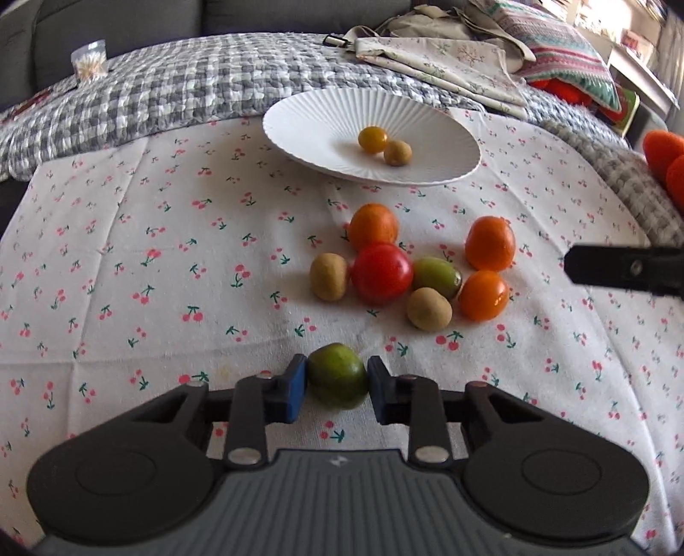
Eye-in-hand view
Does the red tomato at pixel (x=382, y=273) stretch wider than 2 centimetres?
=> Yes
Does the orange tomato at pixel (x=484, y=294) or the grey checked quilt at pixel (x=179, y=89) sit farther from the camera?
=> The grey checked quilt
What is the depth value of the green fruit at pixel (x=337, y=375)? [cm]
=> 13.6 centimetres
